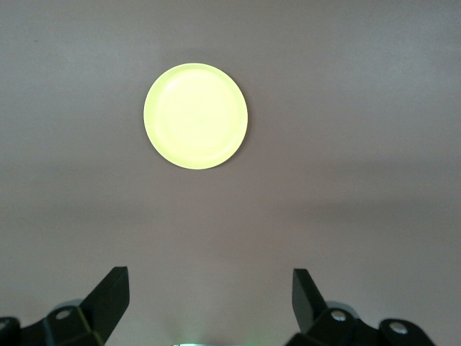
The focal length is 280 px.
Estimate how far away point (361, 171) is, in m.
0.515
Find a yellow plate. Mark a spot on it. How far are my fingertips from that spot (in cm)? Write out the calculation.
Where the fingertips would meet: at (213, 275), depth ≈ 16.4 cm
Yellow plate: at (196, 113), depth ≈ 50.1 cm
Forward = object depth − fingertip depth = 50.1 − 16.4 = 33.7 cm
Right of the fingertips ≈ -5.4 cm
Down from the fingertips ≈ -16.8 cm
Distance = √(forward² + right² + down²) = √(33.7² + (-5.4)² + (-16.8)²) = 38.0 cm
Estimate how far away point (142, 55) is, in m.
0.484
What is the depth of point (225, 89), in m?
0.485
